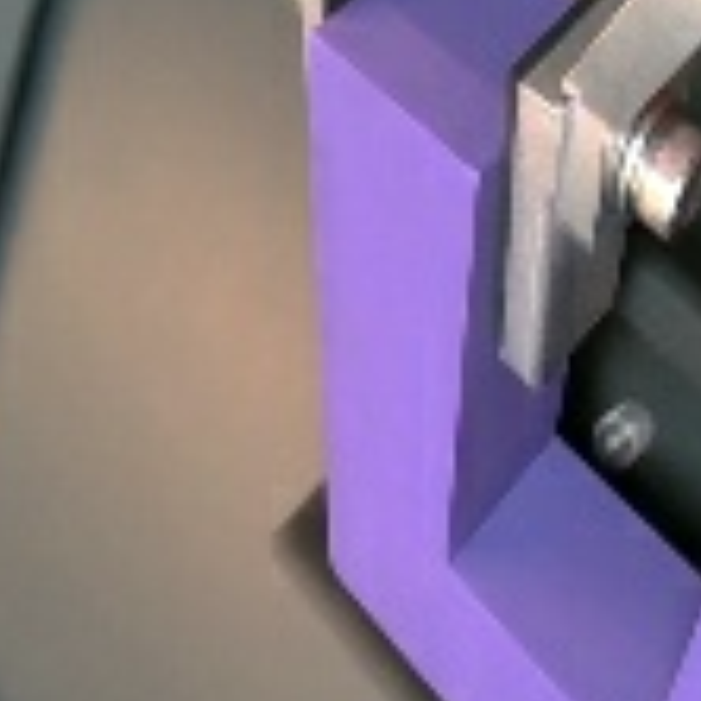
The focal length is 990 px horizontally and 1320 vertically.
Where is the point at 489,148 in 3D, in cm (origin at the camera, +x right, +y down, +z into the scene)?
(1.7, -1.8, 12.1)

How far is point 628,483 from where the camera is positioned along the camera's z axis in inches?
7.80

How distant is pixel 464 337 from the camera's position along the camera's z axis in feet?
0.440

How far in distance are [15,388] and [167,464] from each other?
67mm

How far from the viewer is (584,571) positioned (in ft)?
0.548

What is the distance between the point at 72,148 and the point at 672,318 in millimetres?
202

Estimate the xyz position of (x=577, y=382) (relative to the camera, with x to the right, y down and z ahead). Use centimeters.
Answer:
(4.7, 0.5, 20.3)

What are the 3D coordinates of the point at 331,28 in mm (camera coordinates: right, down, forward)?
(-2, -32, 133)

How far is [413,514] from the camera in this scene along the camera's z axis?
167 mm

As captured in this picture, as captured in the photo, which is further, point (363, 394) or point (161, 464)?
point (161, 464)

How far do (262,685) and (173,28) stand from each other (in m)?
0.135

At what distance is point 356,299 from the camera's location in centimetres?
15.1

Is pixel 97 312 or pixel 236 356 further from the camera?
pixel 97 312

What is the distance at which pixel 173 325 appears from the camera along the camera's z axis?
27.8 centimetres

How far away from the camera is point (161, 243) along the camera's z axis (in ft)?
0.917

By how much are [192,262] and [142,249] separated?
1.9 cm

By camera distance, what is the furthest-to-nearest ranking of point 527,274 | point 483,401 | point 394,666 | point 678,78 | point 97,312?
point 97,312 → point 394,666 → point 483,401 → point 527,274 → point 678,78

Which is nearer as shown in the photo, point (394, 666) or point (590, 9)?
point (590, 9)

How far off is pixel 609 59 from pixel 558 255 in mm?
23

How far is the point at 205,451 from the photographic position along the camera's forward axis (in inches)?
10.81

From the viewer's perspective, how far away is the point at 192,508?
27.8 centimetres

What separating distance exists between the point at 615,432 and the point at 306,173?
9.7 centimetres

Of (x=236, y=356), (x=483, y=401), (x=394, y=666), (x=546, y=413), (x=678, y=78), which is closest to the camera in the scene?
(x=678, y=78)
